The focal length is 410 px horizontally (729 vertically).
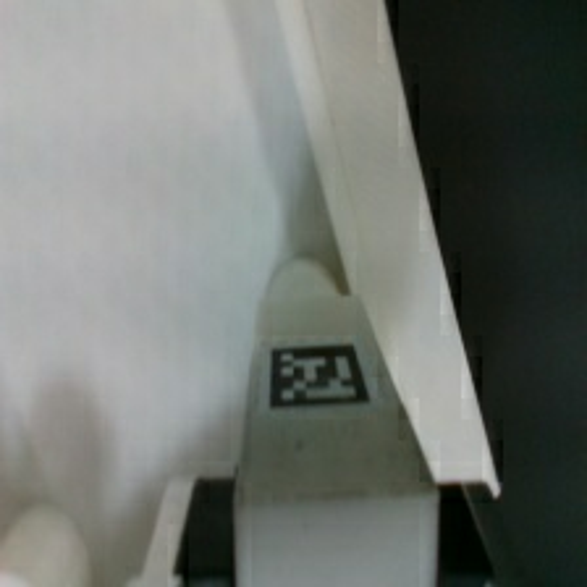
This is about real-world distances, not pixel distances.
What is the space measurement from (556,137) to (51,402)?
196 mm

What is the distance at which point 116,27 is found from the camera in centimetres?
14.2

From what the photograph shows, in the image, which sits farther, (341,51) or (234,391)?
(234,391)

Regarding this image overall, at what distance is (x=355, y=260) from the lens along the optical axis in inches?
4.98

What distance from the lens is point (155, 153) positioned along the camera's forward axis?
0.15 metres

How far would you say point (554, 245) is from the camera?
6.11 inches

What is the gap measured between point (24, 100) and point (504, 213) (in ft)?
0.57

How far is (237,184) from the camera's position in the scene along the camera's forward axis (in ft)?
0.49

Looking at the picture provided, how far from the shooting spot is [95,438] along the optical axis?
160 millimetres

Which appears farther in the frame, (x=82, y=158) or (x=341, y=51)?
(x=82, y=158)

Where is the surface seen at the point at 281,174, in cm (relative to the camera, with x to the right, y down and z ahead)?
(-0.6, -2.3, 14.8)

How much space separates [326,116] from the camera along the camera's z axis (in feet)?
0.40

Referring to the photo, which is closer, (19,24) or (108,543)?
(19,24)

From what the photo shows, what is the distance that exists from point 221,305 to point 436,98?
8.8cm

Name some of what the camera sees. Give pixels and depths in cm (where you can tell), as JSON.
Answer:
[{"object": "leg", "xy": [326, 433]}, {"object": "panel", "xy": [389, 242], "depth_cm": 12.7}]

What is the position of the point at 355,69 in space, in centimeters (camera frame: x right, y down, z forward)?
(1.7, -3.6, 12.0)

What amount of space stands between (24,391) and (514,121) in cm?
19.0

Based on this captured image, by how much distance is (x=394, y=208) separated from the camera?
0.411ft
